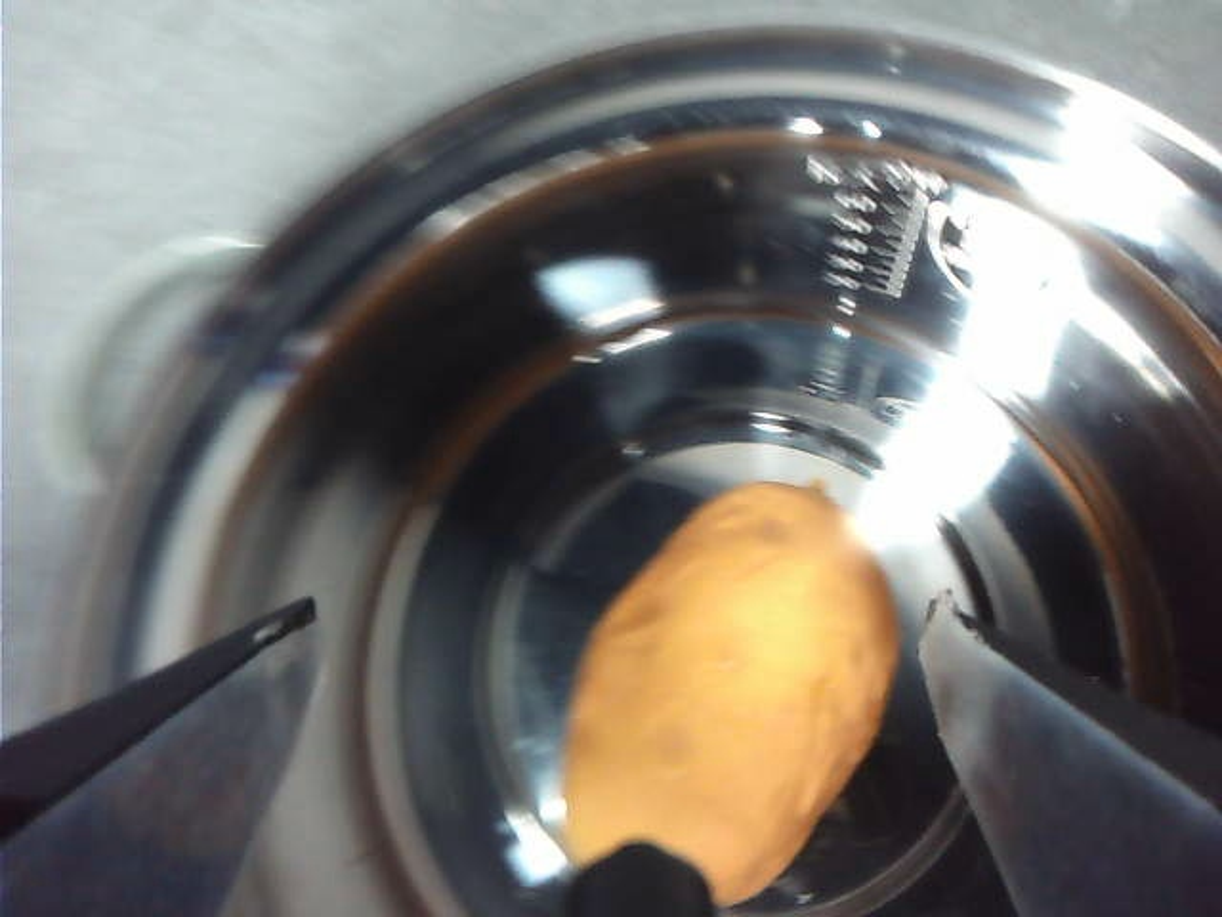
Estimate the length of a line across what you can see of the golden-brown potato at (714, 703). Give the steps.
Physical size ≈ 6.1 cm
Opposite edges: (573, 681), (876, 730)
Size in the image = √((876 - 573)² + (730 - 681)²) = 307 px
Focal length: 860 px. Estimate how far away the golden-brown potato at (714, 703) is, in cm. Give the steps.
Distance from the camera = focal length × physical size / size in the image = 860 × 6.1 / 307 = 17.1 cm
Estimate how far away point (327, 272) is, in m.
0.19
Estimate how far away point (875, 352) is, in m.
0.23
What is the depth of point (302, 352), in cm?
19.1
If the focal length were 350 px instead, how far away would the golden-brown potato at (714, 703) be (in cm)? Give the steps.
Distance from the camera = focal length × physical size / size in the image = 350 × 6.1 / 307 = 7.0 cm
